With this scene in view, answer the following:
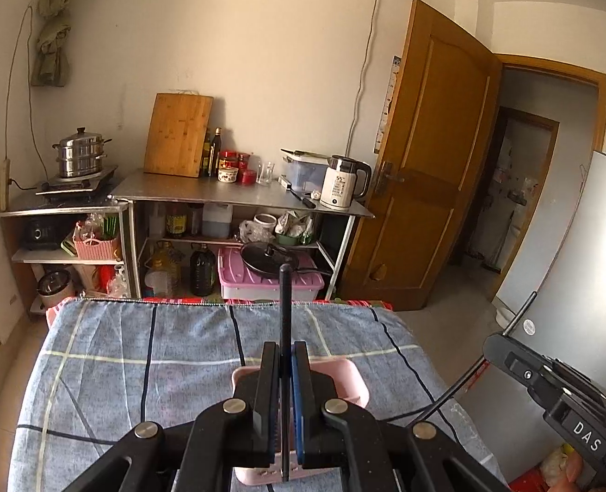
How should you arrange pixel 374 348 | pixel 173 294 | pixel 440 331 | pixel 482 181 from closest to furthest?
pixel 374 348 → pixel 173 294 → pixel 440 331 → pixel 482 181

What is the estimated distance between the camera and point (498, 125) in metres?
2.42

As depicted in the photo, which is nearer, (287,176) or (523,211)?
(287,176)

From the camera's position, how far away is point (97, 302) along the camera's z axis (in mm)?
469

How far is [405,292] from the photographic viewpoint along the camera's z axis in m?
1.88

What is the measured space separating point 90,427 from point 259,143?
4.908 ft

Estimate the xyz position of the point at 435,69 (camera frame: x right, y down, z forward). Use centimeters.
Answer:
(71.1, -95.5, 118.0)

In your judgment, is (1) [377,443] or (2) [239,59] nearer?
(1) [377,443]

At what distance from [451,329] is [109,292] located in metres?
2.33

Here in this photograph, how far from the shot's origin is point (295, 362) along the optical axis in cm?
10.1

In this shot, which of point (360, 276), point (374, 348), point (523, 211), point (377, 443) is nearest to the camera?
point (377, 443)

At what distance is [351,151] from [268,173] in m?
0.56

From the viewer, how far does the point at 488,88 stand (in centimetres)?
128.9

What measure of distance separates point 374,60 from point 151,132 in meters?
1.33

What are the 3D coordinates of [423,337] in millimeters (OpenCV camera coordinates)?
(830, 603, 1752)

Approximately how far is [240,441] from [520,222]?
426.1 cm

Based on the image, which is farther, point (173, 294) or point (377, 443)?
point (173, 294)

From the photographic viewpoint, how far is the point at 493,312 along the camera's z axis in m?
2.33

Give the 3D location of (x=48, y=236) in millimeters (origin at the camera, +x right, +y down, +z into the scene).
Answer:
(-1224, -90, 969)

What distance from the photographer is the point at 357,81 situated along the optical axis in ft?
4.83

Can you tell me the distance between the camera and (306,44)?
1296 millimetres

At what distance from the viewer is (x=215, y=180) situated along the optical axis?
4.575 ft

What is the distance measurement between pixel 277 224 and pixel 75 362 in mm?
1342
